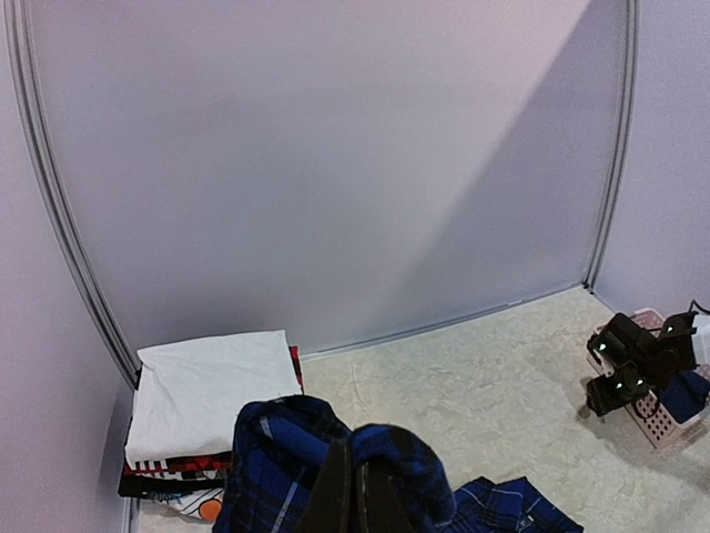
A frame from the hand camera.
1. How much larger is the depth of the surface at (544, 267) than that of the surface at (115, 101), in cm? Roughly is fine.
Close to 41 centimeters.
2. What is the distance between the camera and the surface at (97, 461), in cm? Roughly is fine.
The depth is 46 centimeters.
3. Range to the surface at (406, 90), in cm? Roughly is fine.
I'd say 58 centimeters.
